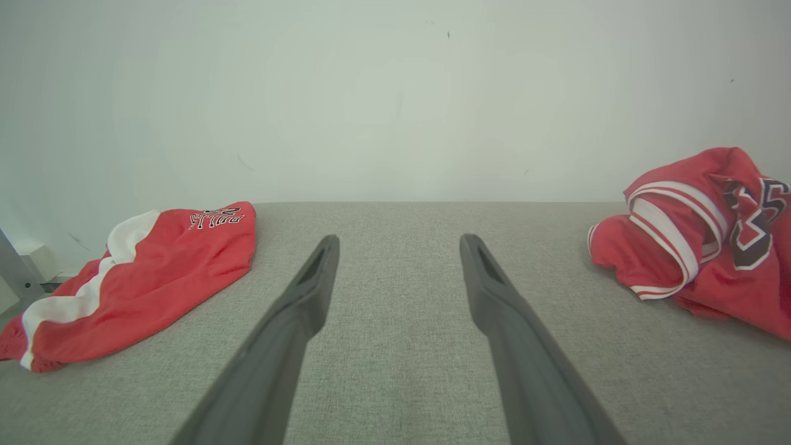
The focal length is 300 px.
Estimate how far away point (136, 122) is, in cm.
57.9
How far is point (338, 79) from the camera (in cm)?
55.4
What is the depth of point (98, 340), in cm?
23.5
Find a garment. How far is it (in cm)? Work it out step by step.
Location: (698, 240)
Edges: (683, 308), (727, 148)
Apparent size = √((727 - 683)² + (308 - 148)²) = 166 px
Physical size ≈ 14.9 cm
Distance = focal length · physical size / apparent size = 300 · 14.9 / 166 = 26.9 cm
